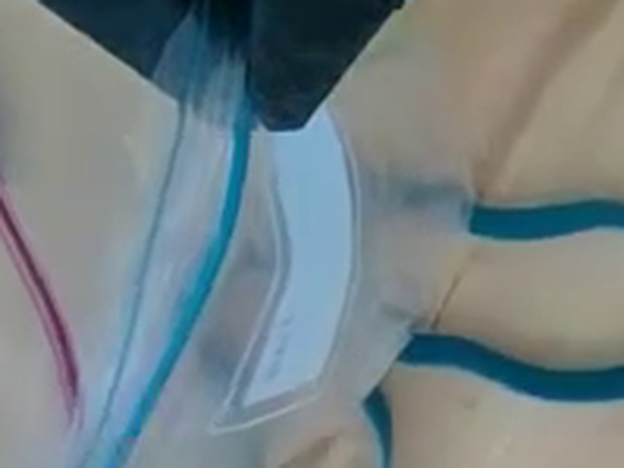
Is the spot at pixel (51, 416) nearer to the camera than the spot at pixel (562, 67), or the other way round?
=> the spot at pixel (562, 67)
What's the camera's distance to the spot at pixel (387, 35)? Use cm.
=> 25.6 cm
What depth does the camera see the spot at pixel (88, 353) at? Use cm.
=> 30.1 cm
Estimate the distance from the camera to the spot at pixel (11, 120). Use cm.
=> 28.1 cm
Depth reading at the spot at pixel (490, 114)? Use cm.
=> 26.2 cm
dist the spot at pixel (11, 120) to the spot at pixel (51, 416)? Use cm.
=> 9.1 cm
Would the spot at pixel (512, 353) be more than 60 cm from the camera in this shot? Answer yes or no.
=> no
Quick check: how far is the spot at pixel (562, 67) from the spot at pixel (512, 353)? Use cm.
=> 8.3 cm
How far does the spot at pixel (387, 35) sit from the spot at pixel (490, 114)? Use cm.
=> 3.4 cm
